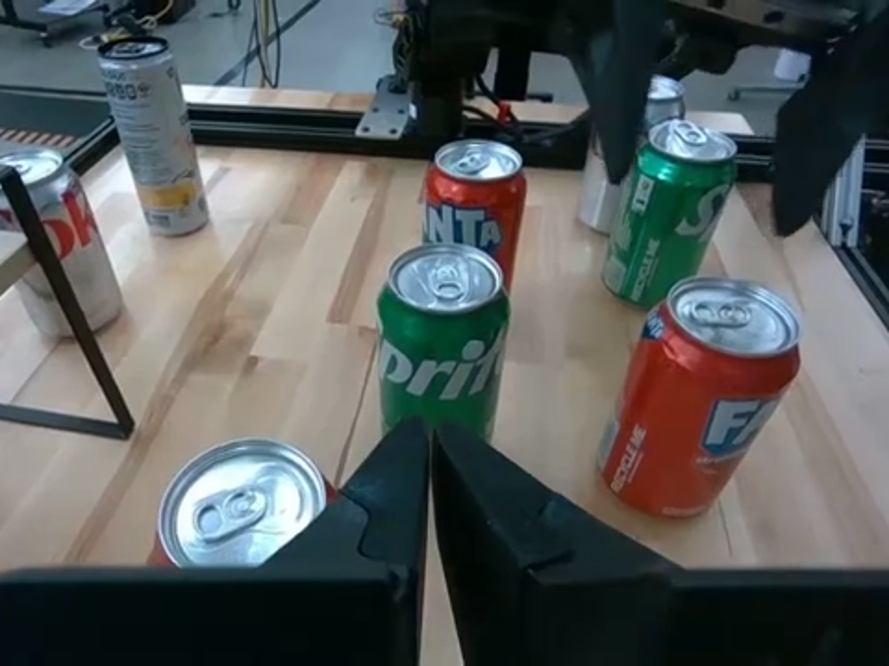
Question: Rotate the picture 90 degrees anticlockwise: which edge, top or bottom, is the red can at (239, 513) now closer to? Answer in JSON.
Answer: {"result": "bottom"}

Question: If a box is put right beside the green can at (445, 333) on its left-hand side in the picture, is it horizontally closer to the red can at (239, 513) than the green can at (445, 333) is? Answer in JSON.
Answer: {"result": "yes"}

